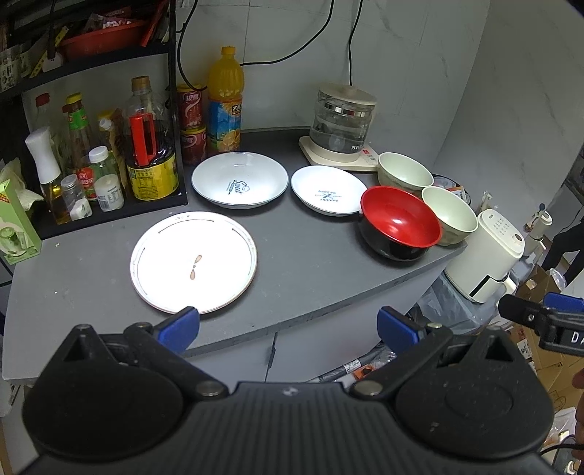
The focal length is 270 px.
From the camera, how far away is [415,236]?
509mm

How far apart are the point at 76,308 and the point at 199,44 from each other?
0.583m

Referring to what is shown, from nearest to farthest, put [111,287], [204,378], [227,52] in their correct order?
[204,378], [111,287], [227,52]

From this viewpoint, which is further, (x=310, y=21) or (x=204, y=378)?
(x=310, y=21)

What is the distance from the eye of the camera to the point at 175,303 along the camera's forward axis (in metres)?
0.352

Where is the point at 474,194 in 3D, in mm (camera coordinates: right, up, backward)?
(829, 213, -1009)

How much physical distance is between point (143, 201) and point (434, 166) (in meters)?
1.270

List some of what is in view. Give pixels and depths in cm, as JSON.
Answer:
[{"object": "black rack", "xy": [131, 209], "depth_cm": 46.5}, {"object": "grey counter", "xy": [310, 263], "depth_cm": 46.4}, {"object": "smaller white plate", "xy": [329, 190], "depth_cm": 60.9}, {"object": "orange juice bottle", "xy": [224, 100], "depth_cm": 51.6}, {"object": "flat white plate", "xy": [193, 261], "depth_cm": 42.1}, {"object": "deep white plate", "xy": [239, 179], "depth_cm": 59.0}]

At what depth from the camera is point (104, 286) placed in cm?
36.3

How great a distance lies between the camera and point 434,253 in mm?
531

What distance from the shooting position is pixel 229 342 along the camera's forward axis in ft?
1.185

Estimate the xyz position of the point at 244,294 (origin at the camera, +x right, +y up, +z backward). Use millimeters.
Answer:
(-69, -79, -404)

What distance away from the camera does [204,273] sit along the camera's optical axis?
1.343ft

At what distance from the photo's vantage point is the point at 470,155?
97.4 centimetres

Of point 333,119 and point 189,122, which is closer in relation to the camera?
point 189,122

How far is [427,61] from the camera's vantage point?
2.357 feet

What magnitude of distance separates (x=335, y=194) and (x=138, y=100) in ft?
1.483

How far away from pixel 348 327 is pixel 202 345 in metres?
0.346
